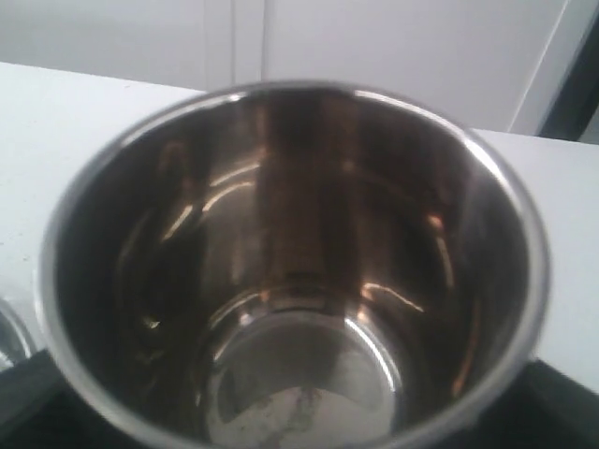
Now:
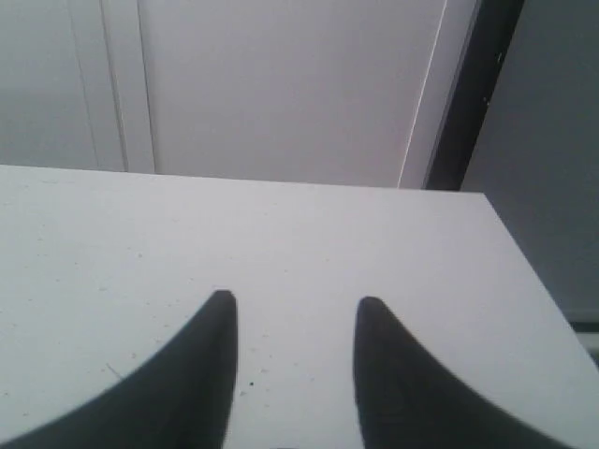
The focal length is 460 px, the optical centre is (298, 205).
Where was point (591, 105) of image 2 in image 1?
out of view
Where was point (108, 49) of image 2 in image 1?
out of view
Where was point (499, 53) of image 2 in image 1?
out of view
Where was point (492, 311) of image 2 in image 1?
out of view
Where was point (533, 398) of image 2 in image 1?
out of view
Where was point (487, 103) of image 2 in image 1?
out of view
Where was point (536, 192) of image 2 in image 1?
out of view
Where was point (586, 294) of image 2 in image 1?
out of view
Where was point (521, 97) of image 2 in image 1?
out of view
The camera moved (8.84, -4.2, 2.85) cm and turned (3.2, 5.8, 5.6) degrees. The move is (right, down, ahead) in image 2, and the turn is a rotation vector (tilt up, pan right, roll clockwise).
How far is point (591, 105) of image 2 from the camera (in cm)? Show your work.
Same point in image 1: out of view, so can't triangulate
Estimated depth ≈ 57.4 cm
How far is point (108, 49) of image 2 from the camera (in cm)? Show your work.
Same point in image 1: out of view, so can't triangulate
Estimated depth ≈ 85.7 cm
